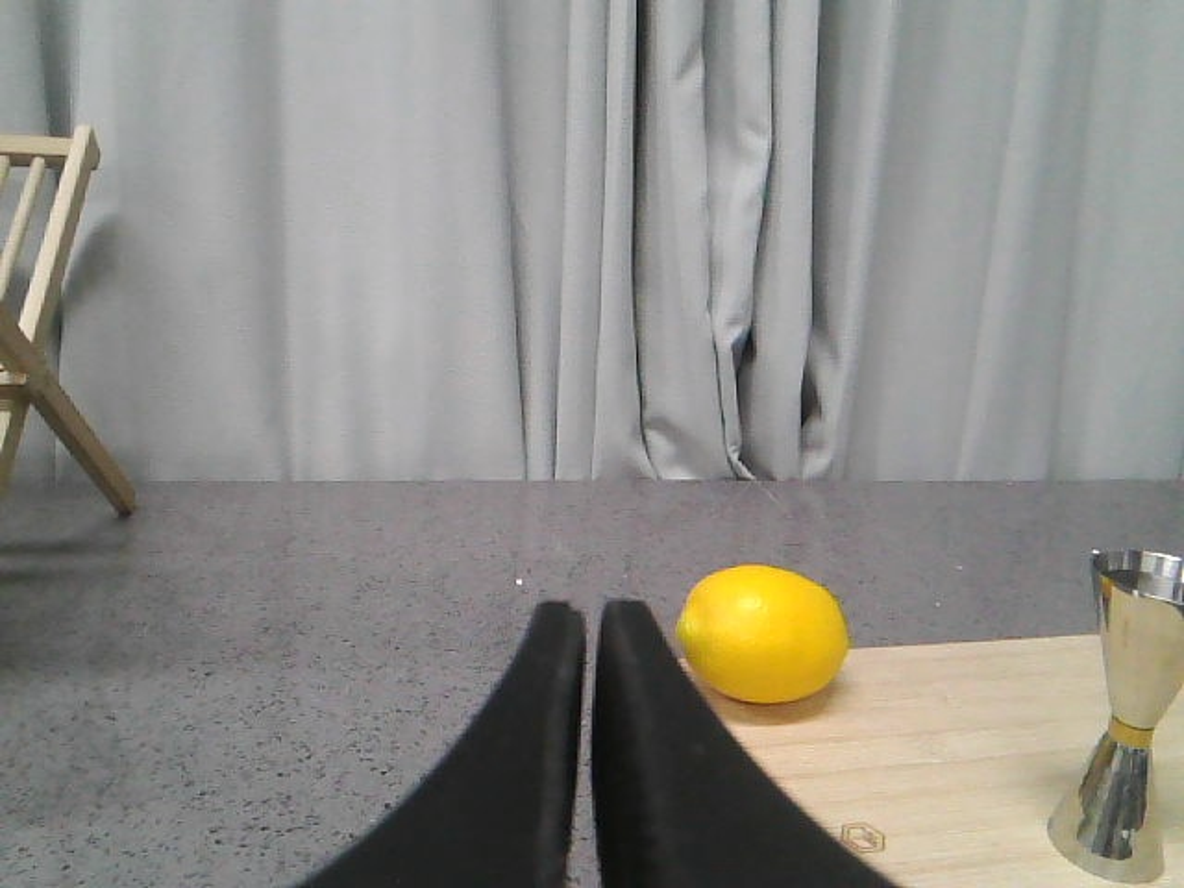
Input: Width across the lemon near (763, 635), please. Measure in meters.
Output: It's about 0.077 meters across.
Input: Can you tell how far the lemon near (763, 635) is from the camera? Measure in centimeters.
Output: Somewhere near 41.2 centimeters.
